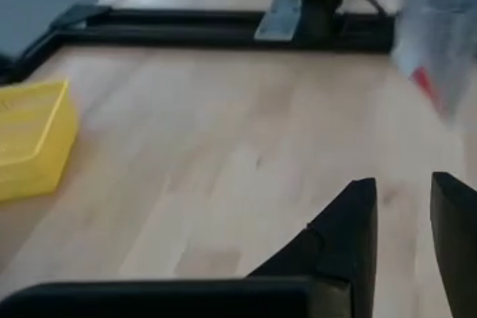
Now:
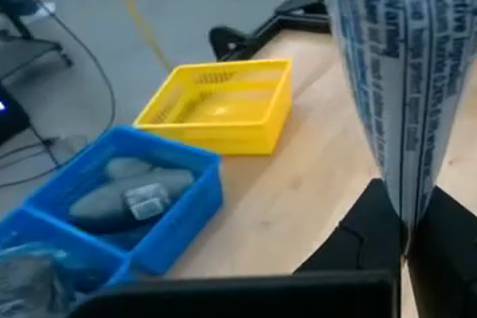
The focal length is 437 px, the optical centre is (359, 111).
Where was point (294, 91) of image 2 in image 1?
[82, 114]
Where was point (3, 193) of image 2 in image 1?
out of view
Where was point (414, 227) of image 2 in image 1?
on the gripper
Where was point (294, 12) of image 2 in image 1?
[75, 26]
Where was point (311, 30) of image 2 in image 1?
[100, 43]
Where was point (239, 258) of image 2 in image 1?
out of view
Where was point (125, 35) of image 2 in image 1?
out of view
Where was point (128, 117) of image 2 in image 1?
out of view
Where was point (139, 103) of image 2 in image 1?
out of view
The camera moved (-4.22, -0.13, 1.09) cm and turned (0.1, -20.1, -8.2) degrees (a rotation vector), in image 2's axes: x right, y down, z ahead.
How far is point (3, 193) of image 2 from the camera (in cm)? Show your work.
Match in image 1: out of view, so can't triangulate
Estimated depth ~ 179.1 cm
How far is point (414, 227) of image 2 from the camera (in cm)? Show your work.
Match in image 1: it moves with the camera, so can't triangulate
Estimated depth ~ 8.5 cm
